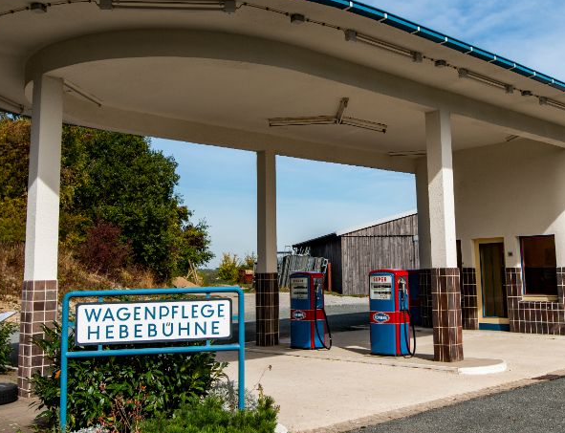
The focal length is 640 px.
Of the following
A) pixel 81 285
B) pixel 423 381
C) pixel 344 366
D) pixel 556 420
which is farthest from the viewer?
pixel 81 285

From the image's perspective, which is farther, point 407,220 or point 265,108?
point 407,220

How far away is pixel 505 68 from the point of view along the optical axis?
953 cm

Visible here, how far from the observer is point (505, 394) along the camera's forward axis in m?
7.91

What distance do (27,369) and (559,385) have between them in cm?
658

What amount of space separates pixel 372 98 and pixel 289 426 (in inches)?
219

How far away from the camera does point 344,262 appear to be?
35989mm

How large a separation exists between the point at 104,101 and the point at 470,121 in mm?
6507

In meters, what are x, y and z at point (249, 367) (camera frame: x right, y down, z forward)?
(-0.53, 2.36, 10.29)

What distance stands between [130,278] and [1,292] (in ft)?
33.2

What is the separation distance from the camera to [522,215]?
14.5 m

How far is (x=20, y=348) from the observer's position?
7950 millimetres

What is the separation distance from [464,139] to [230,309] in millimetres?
10147

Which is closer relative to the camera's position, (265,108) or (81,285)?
(265,108)

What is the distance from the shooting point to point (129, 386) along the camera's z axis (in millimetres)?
5354

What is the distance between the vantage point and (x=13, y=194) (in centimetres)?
2583

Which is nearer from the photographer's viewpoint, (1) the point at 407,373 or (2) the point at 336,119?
(1) the point at 407,373

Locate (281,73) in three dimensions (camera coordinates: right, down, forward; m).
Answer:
(-0.01, -1.92, 8.47)

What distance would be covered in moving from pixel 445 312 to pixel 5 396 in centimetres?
624

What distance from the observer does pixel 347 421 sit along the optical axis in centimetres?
663

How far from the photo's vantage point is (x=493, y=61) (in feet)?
30.2

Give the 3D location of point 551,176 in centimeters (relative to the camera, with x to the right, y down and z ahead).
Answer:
(588, -89, 1414)

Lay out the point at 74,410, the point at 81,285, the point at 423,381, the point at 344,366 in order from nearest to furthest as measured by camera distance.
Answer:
the point at 74,410 < the point at 423,381 < the point at 344,366 < the point at 81,285
